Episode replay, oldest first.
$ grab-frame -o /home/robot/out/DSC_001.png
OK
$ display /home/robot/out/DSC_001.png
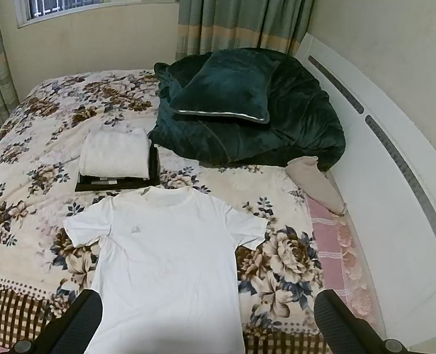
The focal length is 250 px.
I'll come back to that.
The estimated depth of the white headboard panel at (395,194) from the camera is 64 centimetres.
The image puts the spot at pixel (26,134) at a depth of 90 centimetres.
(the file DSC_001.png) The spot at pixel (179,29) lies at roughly 134 centimetres from the camera.
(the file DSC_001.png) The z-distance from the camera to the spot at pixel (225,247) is 64 centimetres.
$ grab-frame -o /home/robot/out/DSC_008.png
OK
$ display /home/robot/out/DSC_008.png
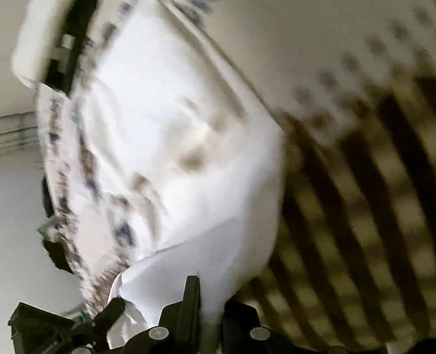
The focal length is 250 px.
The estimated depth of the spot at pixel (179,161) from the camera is 25 centimetres.
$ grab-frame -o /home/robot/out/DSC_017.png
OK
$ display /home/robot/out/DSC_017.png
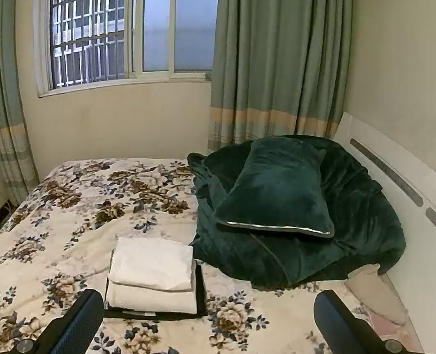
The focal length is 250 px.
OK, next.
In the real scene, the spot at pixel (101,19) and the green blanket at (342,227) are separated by 177 centimetres, point to point.
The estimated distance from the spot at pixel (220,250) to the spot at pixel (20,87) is 169 centimetres.
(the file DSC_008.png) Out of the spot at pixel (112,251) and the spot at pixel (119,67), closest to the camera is the spot at pixel (119,67).
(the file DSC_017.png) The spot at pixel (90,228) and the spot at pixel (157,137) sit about 81 centimetres from each other.
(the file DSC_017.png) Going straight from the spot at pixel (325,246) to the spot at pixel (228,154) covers 62 centimetres.
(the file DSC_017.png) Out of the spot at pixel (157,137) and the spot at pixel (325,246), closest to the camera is the spot at pixel (325,246).
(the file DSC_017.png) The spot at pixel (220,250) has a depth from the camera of 73 centimetres.
